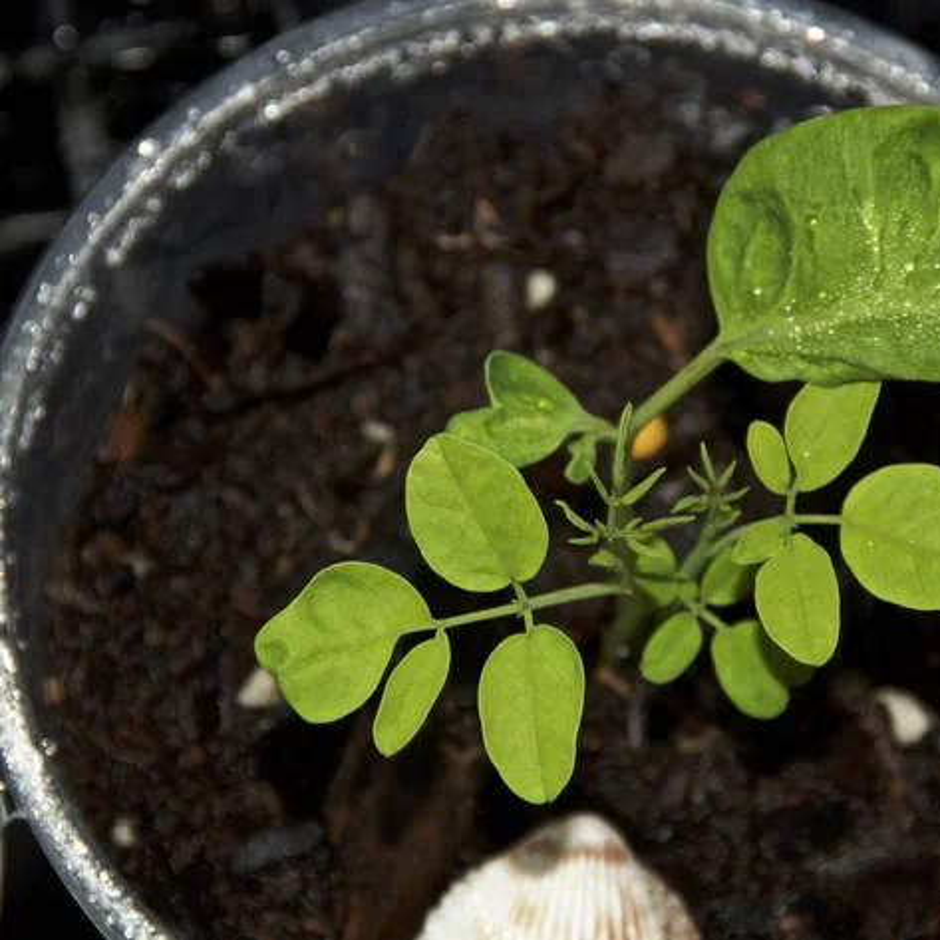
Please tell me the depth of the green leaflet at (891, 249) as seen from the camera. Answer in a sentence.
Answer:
In camera coordinates, the green leaflet at (891, 249) has a depth of 18.6 cm.
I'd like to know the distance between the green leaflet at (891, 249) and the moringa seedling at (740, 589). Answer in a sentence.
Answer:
The vector from the green leaflet at (891, 249) to the moringa seedling at (740, 589) has a length of 3.3 cm.
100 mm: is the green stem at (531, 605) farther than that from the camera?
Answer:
Yes.
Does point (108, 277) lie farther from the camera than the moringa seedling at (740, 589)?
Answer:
Yes.
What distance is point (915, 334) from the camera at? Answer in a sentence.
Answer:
In this image, the depth of point (915, 334) is roughly 18.5 cm.
